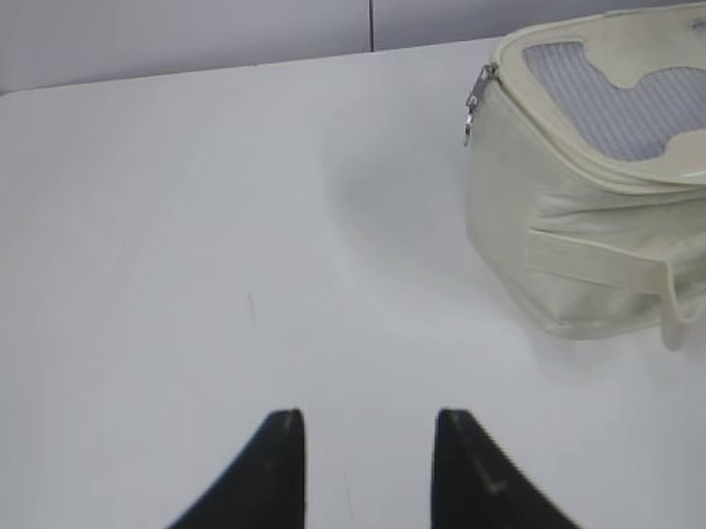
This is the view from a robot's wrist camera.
**Question:** What distance is the bag at 634,181 from the camera at in centimeters? Format: JSON
**Answer:** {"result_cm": 34.8}

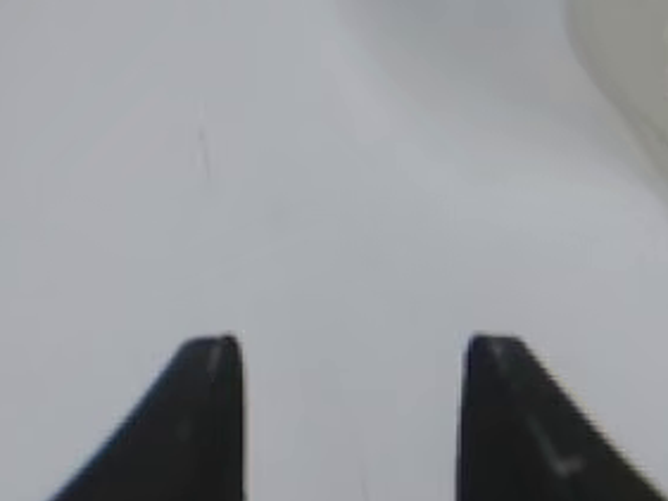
**Question:** What distance is the spot at pixel 467,326 from the camera at in centimeters? Format: JSON
**Answer:** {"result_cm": 42.1}

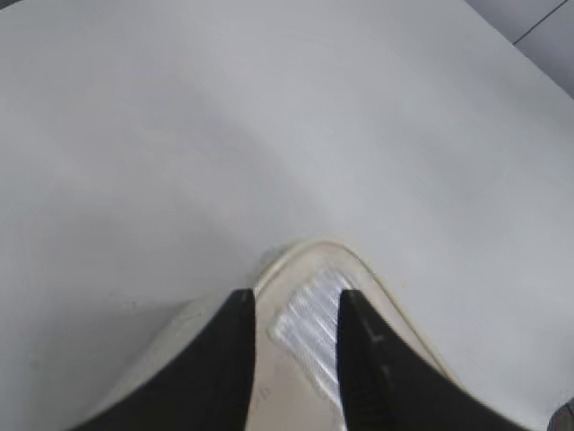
**Question:** What distance is the spot at pixel 534,347 from the camera at in centimeters? Format: JSON
**Answer:** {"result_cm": 41.8}

